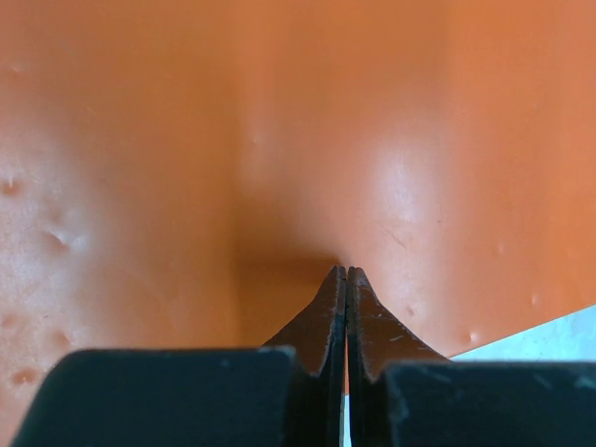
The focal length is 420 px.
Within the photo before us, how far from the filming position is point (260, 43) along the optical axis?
147mm

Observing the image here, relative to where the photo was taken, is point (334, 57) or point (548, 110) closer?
point (334, 57)

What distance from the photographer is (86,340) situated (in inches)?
5.60

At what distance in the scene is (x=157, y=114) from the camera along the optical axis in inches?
5.57

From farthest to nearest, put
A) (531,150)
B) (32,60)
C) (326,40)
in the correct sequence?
(531,150), (326,40), (32,60)

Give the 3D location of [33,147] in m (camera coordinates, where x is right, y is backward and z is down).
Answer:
(-0.079, -0.134, -0.023)

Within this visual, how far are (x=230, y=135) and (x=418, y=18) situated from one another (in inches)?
3.50

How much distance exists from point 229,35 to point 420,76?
2.95 inches

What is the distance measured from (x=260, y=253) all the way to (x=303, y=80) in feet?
0.212

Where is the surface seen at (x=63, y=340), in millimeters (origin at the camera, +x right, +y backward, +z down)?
(-74, -141, 37)

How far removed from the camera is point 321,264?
15.9 centimetres

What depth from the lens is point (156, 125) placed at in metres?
0.142

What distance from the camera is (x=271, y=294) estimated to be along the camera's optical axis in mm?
157

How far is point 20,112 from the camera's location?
132 mm

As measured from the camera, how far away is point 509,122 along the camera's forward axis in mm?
176

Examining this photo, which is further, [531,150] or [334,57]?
[531,150]

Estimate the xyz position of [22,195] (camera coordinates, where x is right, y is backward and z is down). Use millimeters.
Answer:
(-82, -134, -8)

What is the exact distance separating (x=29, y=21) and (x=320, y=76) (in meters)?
0.090

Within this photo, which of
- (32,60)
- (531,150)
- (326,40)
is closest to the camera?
(32,60)

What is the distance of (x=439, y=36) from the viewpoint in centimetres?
16.4

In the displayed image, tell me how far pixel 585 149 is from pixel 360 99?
0.402 ft

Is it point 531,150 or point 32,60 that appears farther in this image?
point 531,150

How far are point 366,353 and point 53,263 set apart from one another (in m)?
0.109
